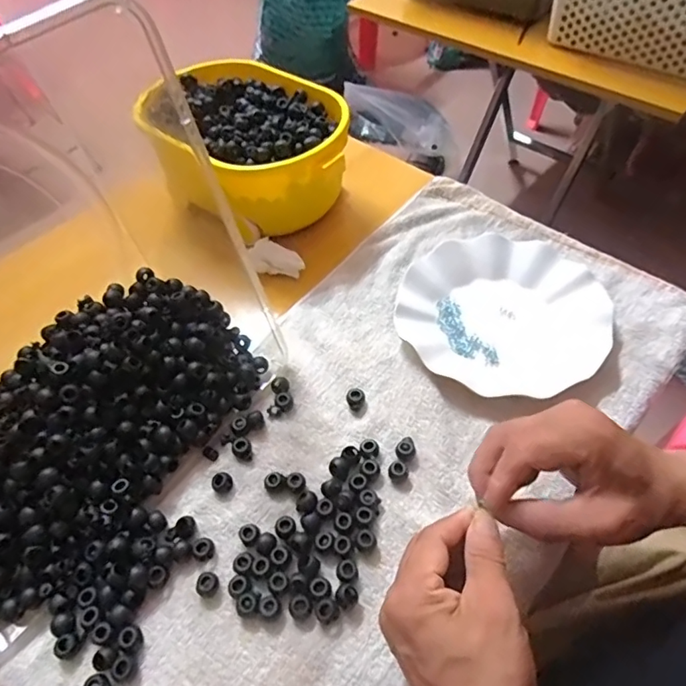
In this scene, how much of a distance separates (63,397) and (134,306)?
3.89 inches

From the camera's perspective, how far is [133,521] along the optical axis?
0.379 meters

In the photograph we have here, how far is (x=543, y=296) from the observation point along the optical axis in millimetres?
507

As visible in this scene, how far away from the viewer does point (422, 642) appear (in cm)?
27.3

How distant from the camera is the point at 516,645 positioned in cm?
26.8

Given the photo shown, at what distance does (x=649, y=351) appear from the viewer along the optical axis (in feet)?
1.567

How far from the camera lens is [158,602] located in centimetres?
36.2

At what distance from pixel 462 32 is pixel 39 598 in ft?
3.202

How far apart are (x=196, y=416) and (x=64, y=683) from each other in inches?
7.45

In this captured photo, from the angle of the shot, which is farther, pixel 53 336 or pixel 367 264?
pixel 367 264

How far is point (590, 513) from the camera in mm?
302

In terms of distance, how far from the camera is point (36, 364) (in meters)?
0.413

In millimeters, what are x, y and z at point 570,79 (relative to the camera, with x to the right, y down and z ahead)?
(371, -429, 864)

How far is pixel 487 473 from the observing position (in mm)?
333

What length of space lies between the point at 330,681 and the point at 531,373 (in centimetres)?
27.7

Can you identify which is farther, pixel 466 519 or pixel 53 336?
pixel 53 336

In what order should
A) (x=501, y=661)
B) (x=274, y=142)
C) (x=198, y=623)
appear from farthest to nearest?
(x=274, y=142), (x=198, y=623), (x=501, y=661)

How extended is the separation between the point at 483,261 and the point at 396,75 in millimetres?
1631

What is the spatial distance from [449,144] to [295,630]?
54.61 inches

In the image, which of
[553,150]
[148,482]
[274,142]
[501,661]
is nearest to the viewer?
[501,661]

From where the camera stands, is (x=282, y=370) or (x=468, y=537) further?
(x=282, y=370)

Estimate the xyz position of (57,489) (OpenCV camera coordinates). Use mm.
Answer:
(-200, 103, 372)

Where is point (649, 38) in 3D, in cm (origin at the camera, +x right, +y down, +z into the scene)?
(43.2, -42.9, 74.7)
